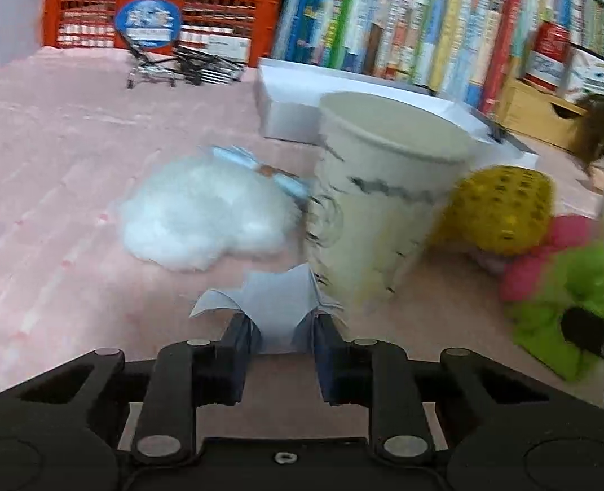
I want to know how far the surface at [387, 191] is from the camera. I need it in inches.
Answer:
Around 6.5 inches
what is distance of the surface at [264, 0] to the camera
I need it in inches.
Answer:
Around 20.0 inches
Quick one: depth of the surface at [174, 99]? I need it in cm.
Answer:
Around 41.6 centimeters
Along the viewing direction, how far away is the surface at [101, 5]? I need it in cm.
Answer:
Around 50.9 centimeters
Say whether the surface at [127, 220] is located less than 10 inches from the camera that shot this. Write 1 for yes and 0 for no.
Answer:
1
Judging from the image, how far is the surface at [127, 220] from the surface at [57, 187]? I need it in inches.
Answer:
Around 3.7 inches
